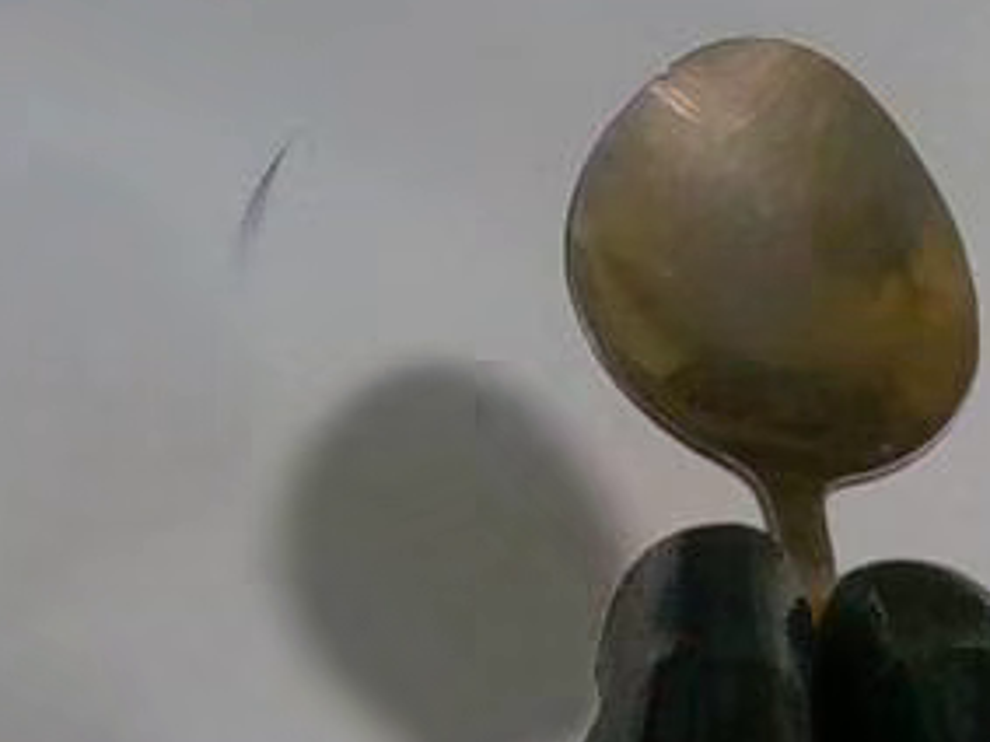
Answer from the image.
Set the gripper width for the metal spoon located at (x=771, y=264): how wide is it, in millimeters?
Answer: Best guess: 43 mm.
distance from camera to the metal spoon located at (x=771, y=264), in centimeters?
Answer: It's roughly 13.1 cm from the lens.
